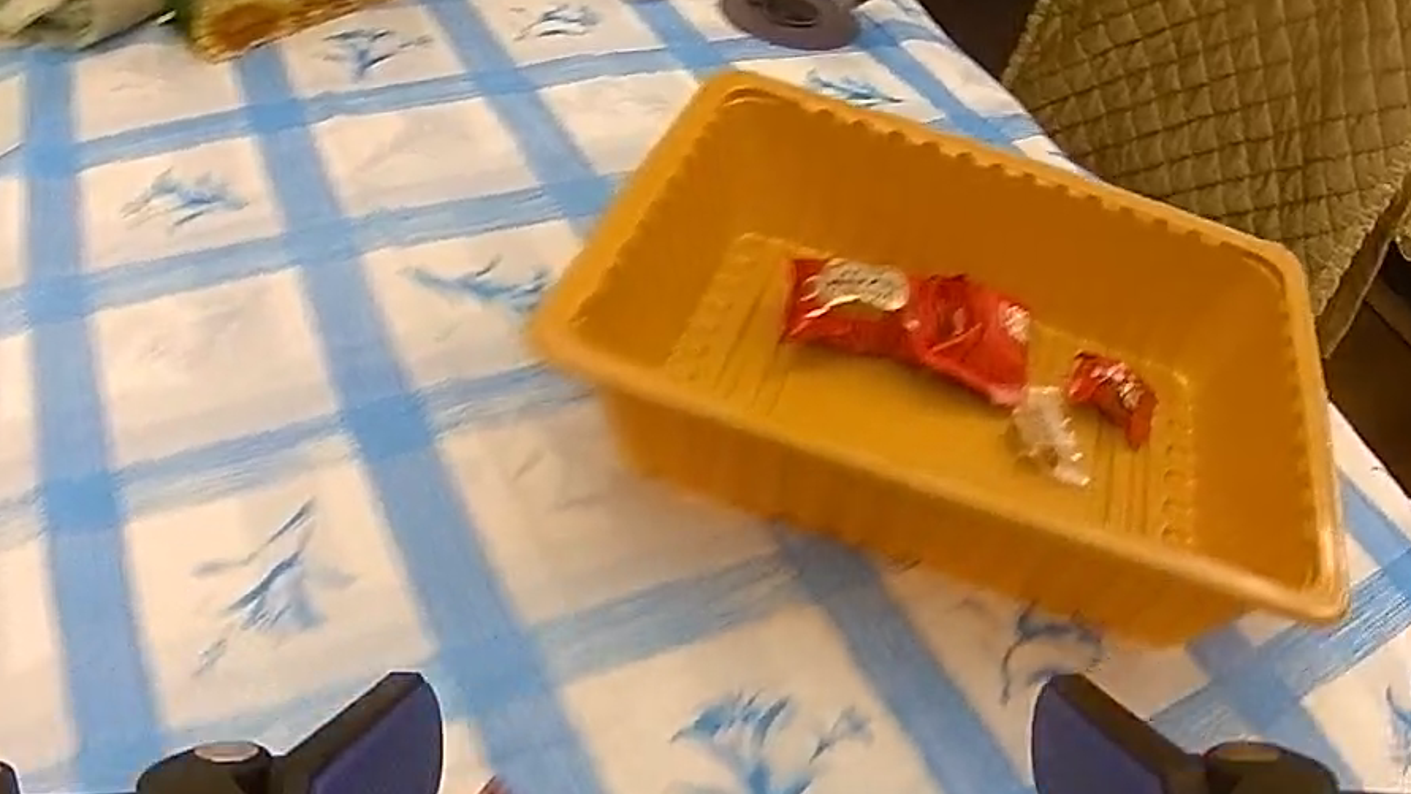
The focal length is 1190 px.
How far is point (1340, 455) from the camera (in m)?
0.487
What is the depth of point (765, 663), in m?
0.365
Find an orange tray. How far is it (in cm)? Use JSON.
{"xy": [1196, 507], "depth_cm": 44.3}
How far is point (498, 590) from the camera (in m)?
0.367
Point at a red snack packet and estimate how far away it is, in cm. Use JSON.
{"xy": [1107, 385], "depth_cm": 46.3}
